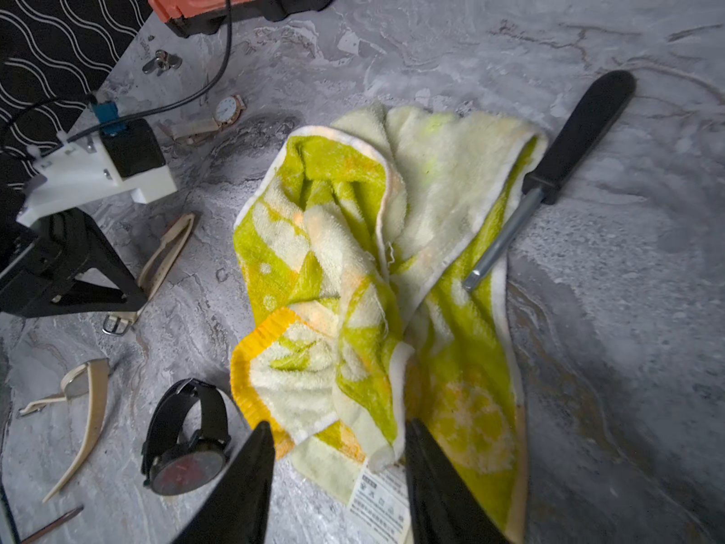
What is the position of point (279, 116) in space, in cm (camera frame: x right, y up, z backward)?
(-8.1, 14.0, -28.6)

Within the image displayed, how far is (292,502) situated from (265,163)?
24.2cm

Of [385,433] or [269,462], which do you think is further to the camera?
[385,433]

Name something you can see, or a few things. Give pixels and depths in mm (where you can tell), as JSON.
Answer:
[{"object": "black watch", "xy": [186, 442]}, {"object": "black-handled screwdriver", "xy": [577, 141], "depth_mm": 175}, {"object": "crumpled yellow-green towel", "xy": [366, 264], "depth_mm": 167}]

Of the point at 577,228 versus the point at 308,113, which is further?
the point at 308,113

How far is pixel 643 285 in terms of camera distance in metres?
0.158

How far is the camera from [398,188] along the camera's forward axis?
0.189 metres

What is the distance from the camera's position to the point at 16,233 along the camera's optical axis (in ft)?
0.573

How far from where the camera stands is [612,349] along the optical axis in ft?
0.503

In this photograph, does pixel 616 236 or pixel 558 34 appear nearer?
pixel 616 236

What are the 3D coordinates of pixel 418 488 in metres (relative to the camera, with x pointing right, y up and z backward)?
(0.015, -0.054, -0.084)

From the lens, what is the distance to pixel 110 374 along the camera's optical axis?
252 mm

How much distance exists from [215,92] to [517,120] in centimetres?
32.2

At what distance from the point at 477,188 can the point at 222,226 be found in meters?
0.210

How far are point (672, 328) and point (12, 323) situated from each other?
589mm

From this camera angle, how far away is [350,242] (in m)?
0.177

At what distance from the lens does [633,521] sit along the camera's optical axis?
0.133m

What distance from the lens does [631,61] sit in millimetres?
195
